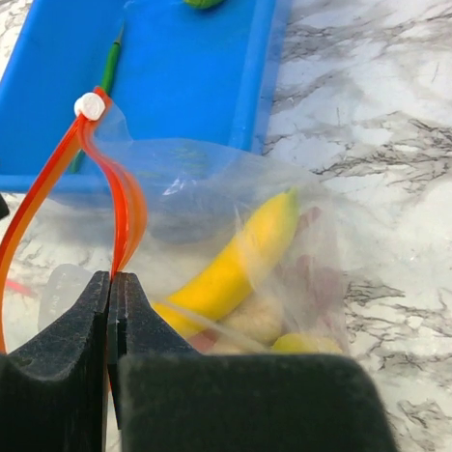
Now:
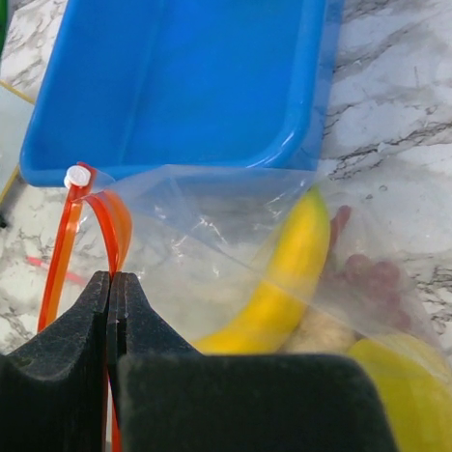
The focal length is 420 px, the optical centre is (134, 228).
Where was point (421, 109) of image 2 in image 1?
[341, 145]
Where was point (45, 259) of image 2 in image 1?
out of view
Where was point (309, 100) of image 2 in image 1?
[247, 128]
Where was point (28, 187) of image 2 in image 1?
out of view
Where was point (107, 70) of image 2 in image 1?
[61, 84]
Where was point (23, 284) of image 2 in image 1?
out of view
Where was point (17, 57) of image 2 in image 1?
out of view
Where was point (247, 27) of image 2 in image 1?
[195, 58]
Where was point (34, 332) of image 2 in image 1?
out of view
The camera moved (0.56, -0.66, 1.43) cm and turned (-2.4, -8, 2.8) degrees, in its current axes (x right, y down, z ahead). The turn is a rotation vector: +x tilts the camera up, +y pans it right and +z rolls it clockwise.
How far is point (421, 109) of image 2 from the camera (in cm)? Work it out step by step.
In image 1: (341, 145)
Lens distortion: small
Corrected for the turn = (341, 145) rotated by (2.4, 8, -2.8) degrees = (417, 106)
Parallax in x = 417 - 421 = -4 px, too small to triangulate
Depth by eye ≈ 33.5 cm
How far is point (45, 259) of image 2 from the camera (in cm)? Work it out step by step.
In image 1: out of view, so can't triangulate
Depth by eye ≈ 58.1 cm
